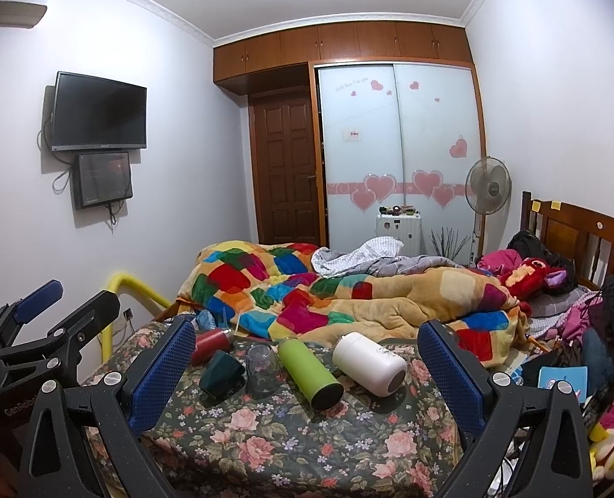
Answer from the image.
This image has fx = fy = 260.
> As seen in the photo, which lies farther from the camera: point (329, 261) or point (149, 164)? Return JSON.
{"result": "point (149, 164)"}
> As seen in the photo, which lies farther from the camera: point (421, 155) or point (134, 106)? Return JSON.
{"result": "point (421, 155)"}
> As seen in the photo, which lies farther from the camera: point (142, 50) or point (217, 181)? Return JSON.
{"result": "point (217, 181)"}
